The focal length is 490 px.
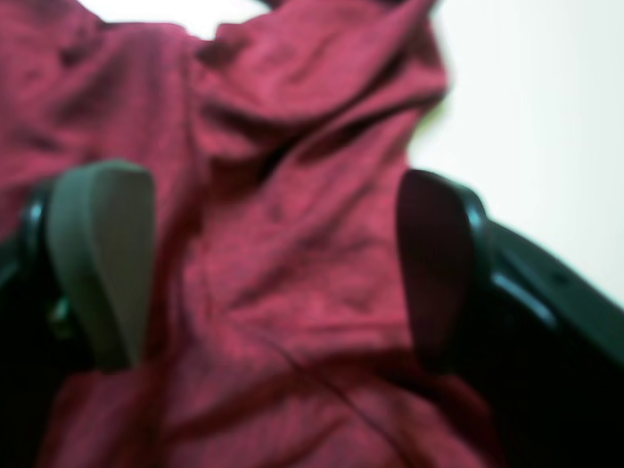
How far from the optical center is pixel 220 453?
4.94 inches

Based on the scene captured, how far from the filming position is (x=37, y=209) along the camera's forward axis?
7.3 centimetres

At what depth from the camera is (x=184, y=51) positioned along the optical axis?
13.9cm

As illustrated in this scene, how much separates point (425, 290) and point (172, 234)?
0.070 meters

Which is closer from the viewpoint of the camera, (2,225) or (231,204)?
(2,225)

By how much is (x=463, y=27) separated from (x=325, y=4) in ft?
0.225

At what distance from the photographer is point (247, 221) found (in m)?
0.151

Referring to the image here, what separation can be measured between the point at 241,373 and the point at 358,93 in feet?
0.338

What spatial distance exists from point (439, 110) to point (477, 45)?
0.043 m

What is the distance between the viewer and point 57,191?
0.075 meters

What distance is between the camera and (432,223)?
0.303 feet

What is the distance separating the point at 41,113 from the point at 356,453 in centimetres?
12.3

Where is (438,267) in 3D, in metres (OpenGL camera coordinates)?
(0.022, -0.006, -0.090)

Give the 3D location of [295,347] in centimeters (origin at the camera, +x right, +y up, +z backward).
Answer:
(-0.5, -3.2, -13.8)

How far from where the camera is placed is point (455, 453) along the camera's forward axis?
0.485ft

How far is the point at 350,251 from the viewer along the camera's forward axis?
6.15 inches

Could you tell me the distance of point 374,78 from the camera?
0.583ft

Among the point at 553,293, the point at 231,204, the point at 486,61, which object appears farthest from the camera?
the point at 486,61

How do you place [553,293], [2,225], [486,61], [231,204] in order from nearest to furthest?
[553,293] → [2,225] → [231,204] → [486,61]

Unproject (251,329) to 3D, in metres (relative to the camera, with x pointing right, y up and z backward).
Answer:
(-0.017, -0.027, -0.138)

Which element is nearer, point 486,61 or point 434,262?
point 434,262

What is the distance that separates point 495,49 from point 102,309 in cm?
20.3

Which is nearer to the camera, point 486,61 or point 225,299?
point 225,299
